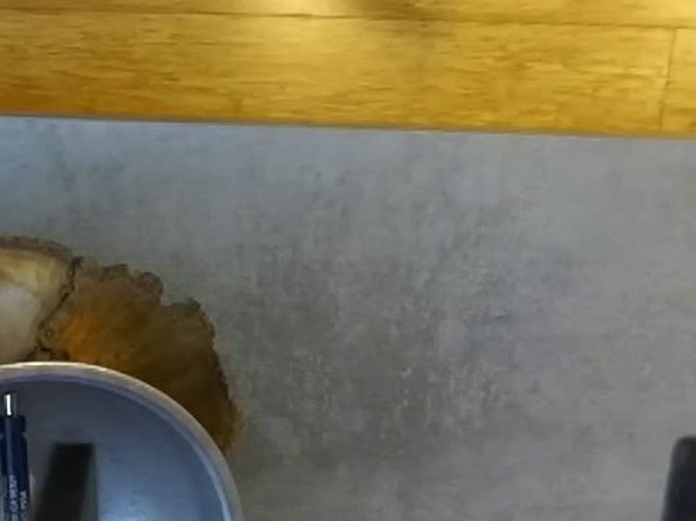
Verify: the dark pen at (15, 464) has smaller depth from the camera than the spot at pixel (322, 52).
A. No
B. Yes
B.
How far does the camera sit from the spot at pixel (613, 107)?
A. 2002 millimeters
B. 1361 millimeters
B.
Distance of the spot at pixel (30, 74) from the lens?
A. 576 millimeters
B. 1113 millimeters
B.
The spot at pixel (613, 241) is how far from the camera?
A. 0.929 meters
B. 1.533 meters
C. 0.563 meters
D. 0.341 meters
C.
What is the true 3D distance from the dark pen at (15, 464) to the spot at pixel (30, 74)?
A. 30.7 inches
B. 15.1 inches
A.
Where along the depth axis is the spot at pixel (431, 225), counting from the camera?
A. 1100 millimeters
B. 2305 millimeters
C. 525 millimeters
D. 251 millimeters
C.
